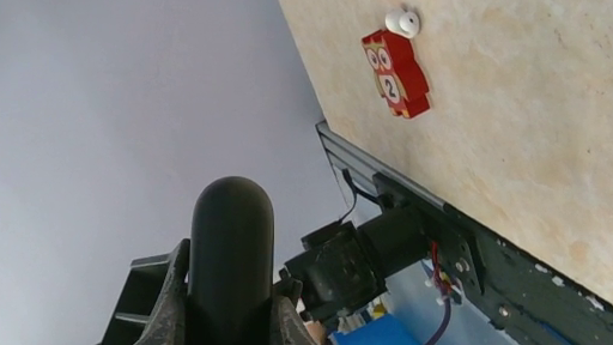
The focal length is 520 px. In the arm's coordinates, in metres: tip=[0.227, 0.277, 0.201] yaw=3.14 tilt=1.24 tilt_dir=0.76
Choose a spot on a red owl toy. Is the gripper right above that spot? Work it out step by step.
Red owl toy: pixel (400, 78)
Spot straight below the gripper: right of the image
Gap right in the image: about -0.070 m
Gap up in the image: about -0.247 m
Image right, in the arm's axes = (cos(yaw), sin(yaw)) = (cos(3.14), sin(3.14)) = (-1.000, 0.002)
Image up, in the arm's axes = (-sin(yaw), cos(yaw)) = (-0.002, -1.000)
Move = gap right * image right + gap up * image up = -0.070 * (-1.000, 0.002) + (-0.247) * (-0.002, -1.000) = (0.070, 0.247) m
Goal = tip + move = (0.227, 0.277) + (0.070, 0.247) = (0.297, 0.524) m
Length of the move = sqrt(0.070^2 + 0.247^2) = 0.257 m
Lined up (within 0.02 m)? 0.257 >= 0.02, so no
